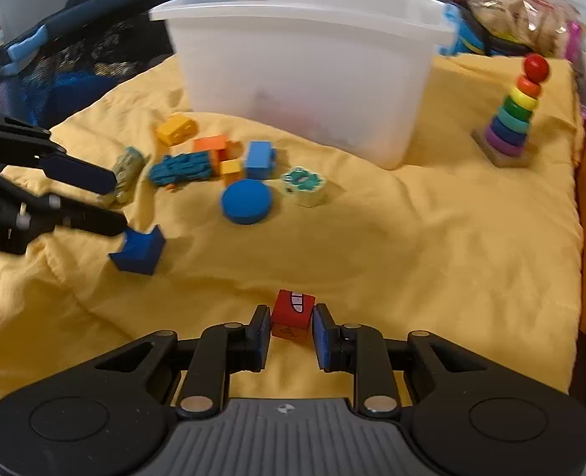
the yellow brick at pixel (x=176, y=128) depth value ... 26.2 centimetres
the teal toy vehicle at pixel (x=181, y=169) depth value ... 23.2 centimetres
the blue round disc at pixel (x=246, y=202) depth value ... 21.6 centimetres
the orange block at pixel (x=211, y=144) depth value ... 24.6 centimetres
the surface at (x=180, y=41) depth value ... 22.9 centimetres
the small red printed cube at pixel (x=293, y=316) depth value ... 12.8 centimetres
